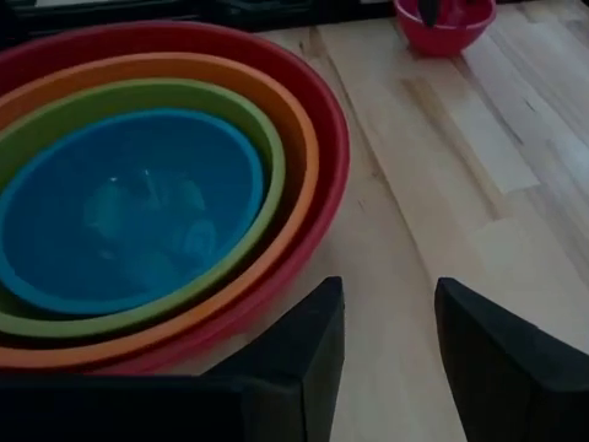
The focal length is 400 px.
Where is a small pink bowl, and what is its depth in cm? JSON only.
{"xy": [439, 41], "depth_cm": 44.7}
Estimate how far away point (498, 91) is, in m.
0.437
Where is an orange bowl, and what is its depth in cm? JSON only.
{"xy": [219, 71], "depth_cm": 28.9}
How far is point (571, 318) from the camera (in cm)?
28.8
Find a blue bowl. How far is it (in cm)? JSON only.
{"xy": [125, 209], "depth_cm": 28.8}
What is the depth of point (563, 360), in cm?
6.2
